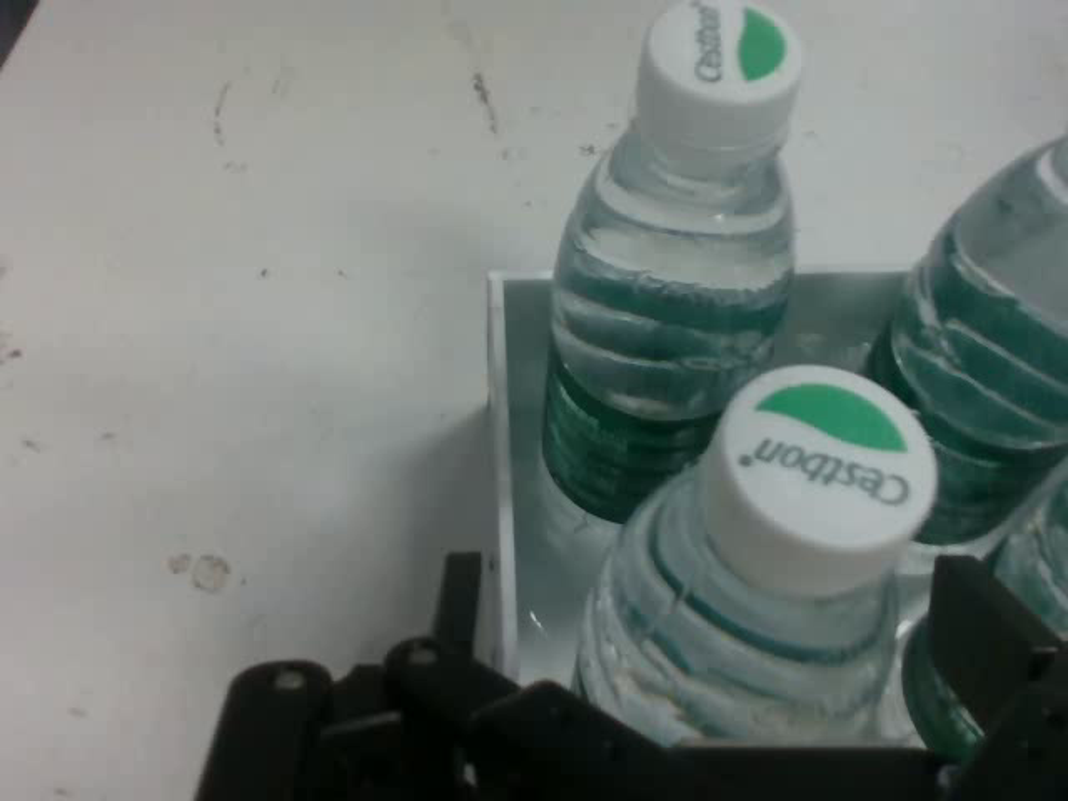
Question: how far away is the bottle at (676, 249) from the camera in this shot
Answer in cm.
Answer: 23 cm

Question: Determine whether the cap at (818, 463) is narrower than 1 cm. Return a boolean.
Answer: False

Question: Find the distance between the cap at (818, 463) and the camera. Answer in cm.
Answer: 16 cm

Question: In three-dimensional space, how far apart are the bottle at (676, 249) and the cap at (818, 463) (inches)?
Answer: 3 in

